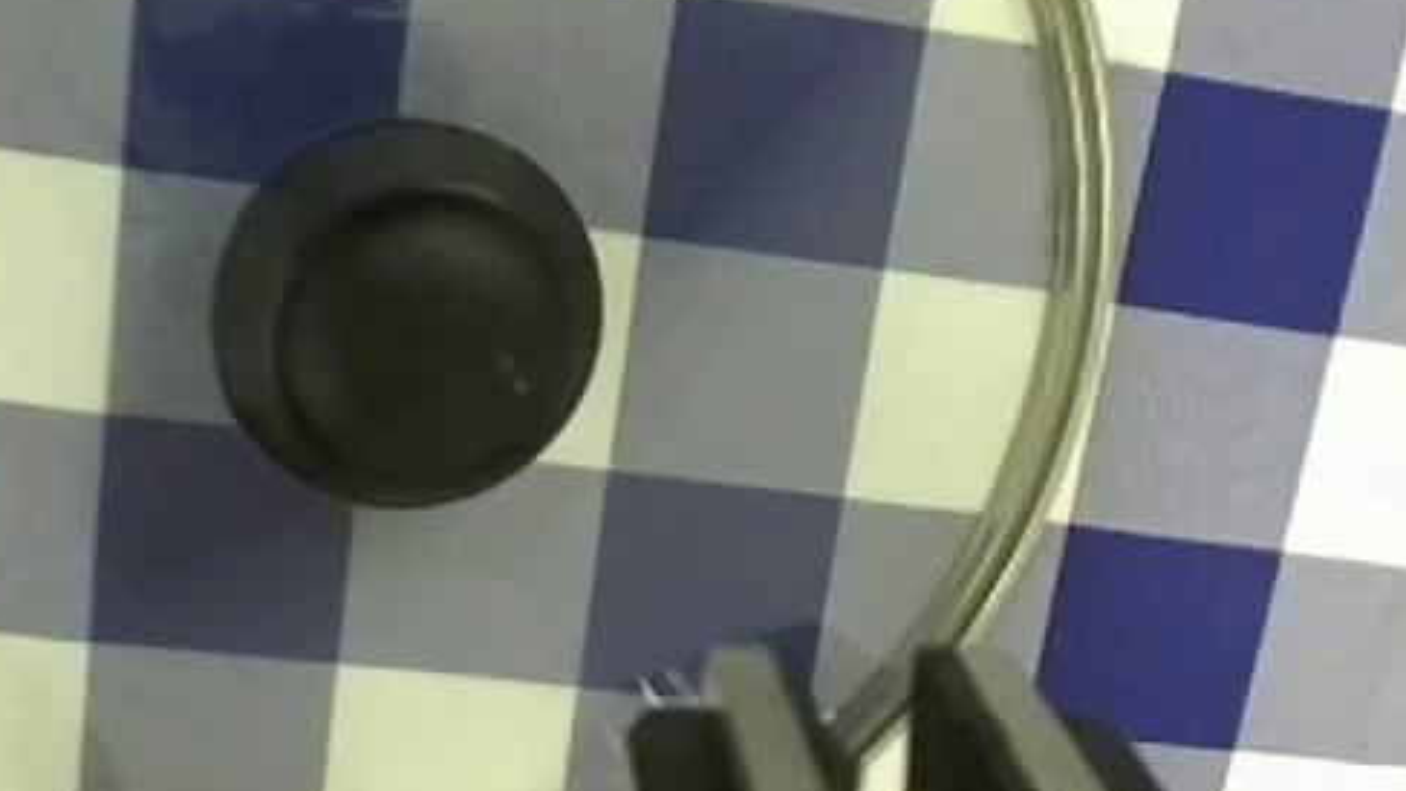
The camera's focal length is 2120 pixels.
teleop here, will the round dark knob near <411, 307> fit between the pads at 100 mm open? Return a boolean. true
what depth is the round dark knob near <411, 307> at Around 304 mm.
